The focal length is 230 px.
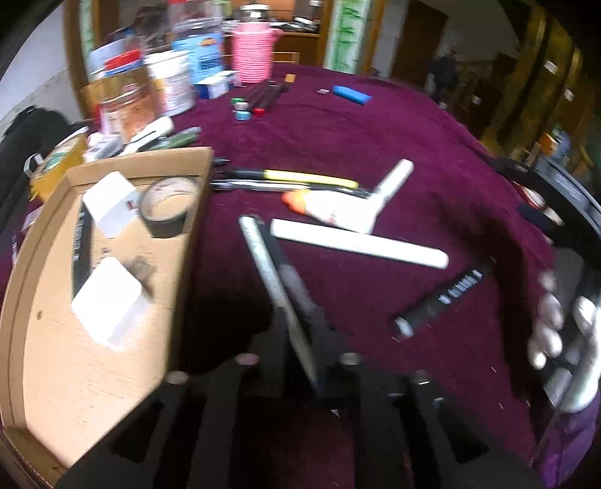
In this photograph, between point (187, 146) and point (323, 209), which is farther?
point (187, 146)

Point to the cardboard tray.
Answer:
[44,357]

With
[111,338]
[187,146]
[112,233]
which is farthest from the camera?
[187,146]

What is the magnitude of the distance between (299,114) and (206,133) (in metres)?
0.14

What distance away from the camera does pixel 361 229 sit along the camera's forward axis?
17.2 centimetres

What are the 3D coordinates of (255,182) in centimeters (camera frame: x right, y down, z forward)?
(-3.9, -6.2, 19.6)

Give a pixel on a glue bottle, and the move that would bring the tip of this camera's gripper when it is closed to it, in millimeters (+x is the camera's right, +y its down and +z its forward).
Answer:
(333, 206), offset (27, -70, 41)

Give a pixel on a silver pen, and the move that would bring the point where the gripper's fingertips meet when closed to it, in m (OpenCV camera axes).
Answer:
[271, 274], offset (-0.018, -0.021, 0.016)

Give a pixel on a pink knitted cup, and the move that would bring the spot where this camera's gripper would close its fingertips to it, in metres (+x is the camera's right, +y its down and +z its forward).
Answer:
(252, 56), offset (-0.090, -0.415, 0.192)

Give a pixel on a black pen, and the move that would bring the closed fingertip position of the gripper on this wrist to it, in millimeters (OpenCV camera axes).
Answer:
(300, 292), offset (1, -11, 6)

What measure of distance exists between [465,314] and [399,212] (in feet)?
0.38

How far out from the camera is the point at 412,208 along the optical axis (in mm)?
216

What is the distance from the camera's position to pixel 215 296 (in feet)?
0.48

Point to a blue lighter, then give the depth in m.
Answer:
[352,93], 0.361 m

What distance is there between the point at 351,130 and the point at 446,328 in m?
0.28

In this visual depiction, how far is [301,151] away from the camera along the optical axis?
0.24 metres

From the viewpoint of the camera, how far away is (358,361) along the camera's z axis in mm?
77

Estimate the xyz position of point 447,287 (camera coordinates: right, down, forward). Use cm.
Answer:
(11.8, 2.8, 15.5)

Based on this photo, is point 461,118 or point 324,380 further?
point 461,118

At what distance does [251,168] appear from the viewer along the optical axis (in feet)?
0.67

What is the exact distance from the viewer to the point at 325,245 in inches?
6.89

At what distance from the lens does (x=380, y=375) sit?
0.07m

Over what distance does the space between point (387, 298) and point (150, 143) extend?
30.6 centimetres
